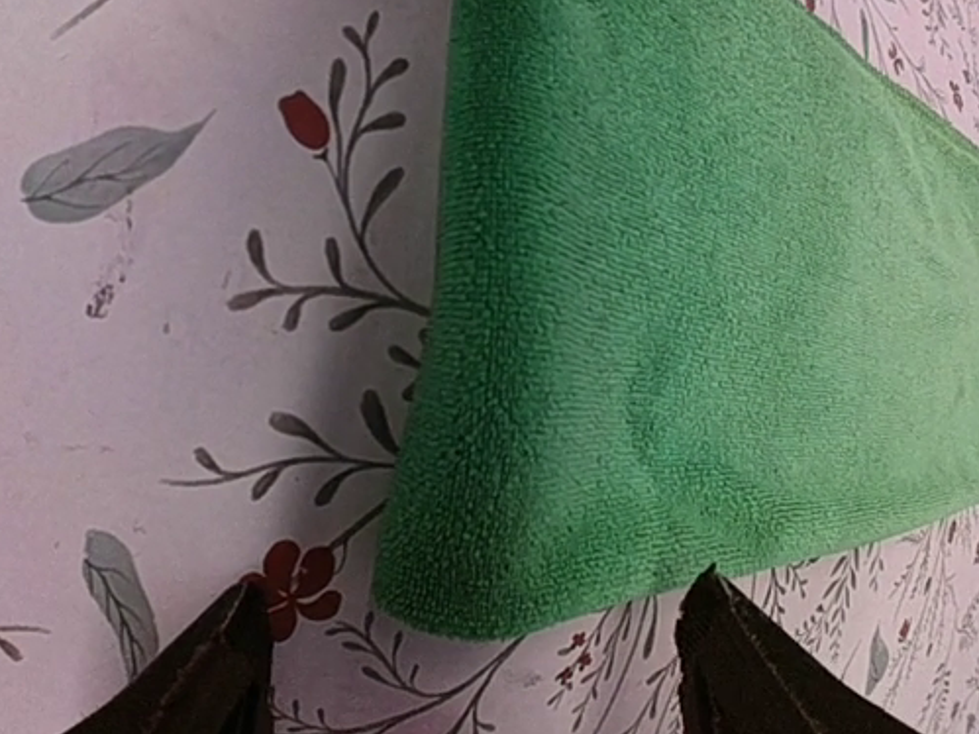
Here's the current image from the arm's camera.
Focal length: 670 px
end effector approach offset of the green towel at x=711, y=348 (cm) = 5.0
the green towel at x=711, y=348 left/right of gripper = right
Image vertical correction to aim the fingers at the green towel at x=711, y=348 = up
